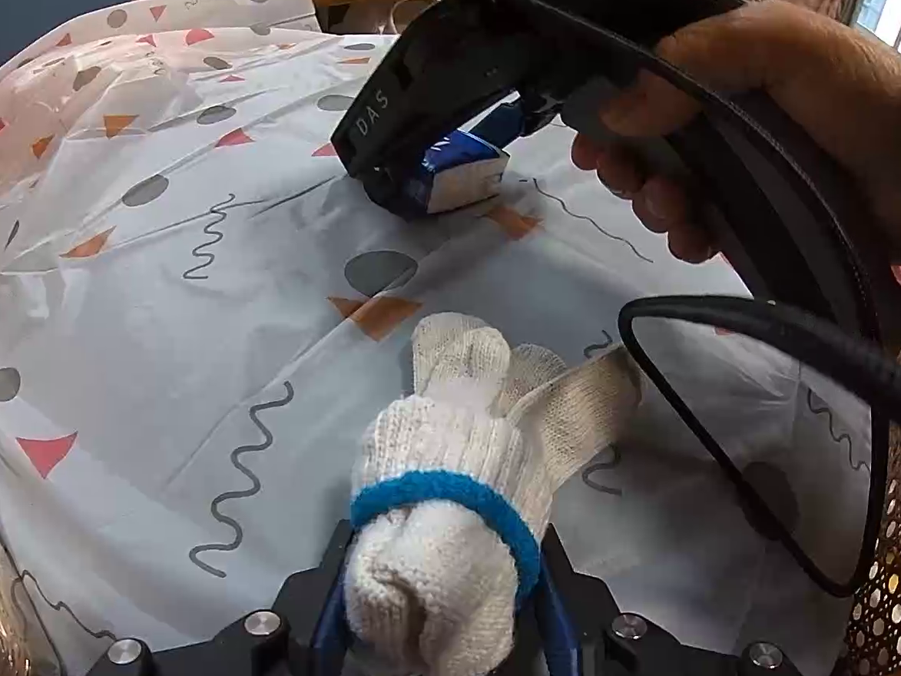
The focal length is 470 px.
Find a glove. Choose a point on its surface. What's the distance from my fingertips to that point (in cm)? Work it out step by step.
Where the fingertips would meet: at (441, 532), depth ~ 13.1 cm
Glove: at (462, 464), depth ~ 10.0 cm
Forward = object depth - fingertip depth = 10.0 - 13.1 = -3.1 cm
Right of the fingertips ~ 0.4 cm
Down from the fingertips ~ -2.3 cm
Straight-line distance = sqrt(forward**2 + right**2 + down**2) = sqrt((-3.1)**2 + 0.4**2 + (-2.3)**2) = 3.9 cm
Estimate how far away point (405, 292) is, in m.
0.182
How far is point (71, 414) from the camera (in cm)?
13.9
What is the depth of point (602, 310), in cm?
18.5
